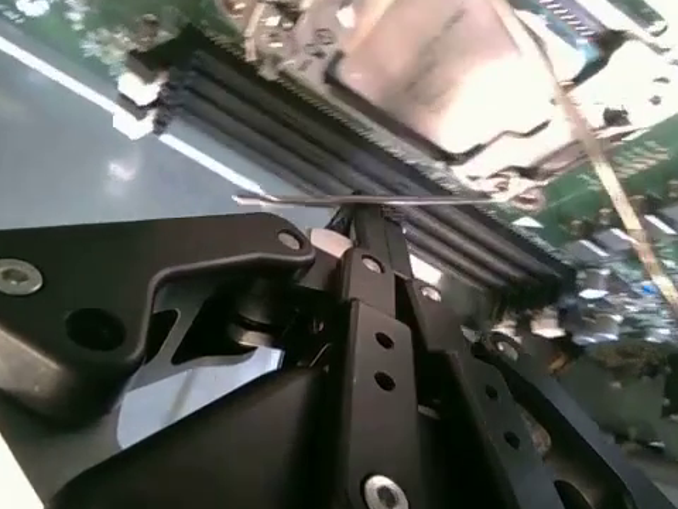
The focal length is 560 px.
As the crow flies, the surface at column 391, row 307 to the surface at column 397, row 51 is 0.055 meters.
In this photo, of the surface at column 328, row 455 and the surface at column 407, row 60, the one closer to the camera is the surface at column 328, row 455.
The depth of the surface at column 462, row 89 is 0.122 meters.
